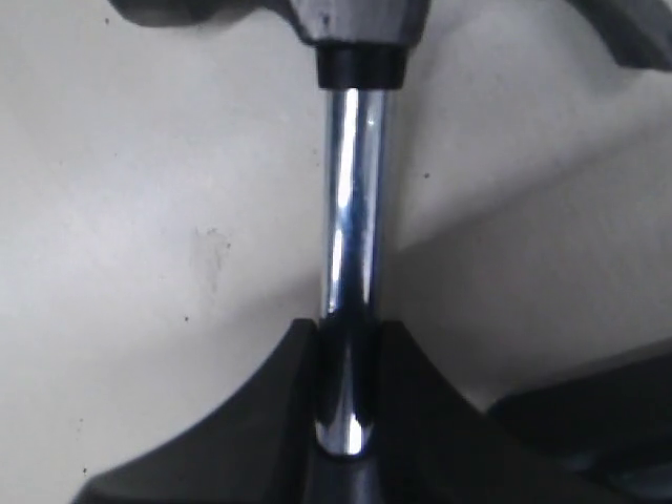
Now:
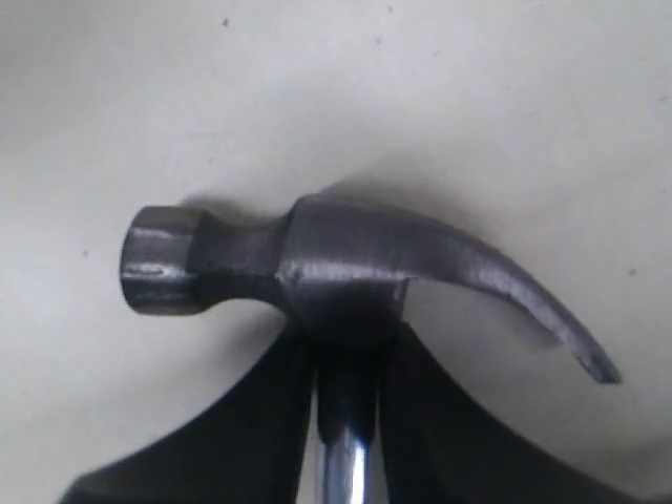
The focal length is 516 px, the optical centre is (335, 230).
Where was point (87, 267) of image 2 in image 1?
[91, 28]
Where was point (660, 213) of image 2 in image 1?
out of view
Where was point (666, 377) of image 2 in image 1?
out of view
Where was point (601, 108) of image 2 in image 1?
out of view
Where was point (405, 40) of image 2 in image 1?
out of view
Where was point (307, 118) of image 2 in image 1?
out of view
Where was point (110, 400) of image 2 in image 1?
[139, 187]
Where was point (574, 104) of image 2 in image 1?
out of view
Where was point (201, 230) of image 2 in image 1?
out of view
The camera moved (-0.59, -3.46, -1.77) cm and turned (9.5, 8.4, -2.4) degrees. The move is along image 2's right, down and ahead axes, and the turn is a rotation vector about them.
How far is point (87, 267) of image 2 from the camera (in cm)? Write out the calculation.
In image 1: (91, 28)
Lens distortion: small
With the camera's turn undone = (91, 28) rotated by (-9.5, -8.4, 2.4) degrees = (15, 98)
Shift in y = 98 - 267 = -169 px
Pixels from centre = 98 - 230 = -132 px
Depth = (focal length * move down - pixels from centre * move ahead) / shift = (516 * (-3.46) - (-132) * (-1.77)) / (-169) = (-1785.36 - 233.64) / (-169) = -2019 / (-169) = 11.9 cm
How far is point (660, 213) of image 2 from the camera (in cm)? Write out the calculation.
In image 1: out of view, so can't triangulate
Estimated depth: about 11.1 cm
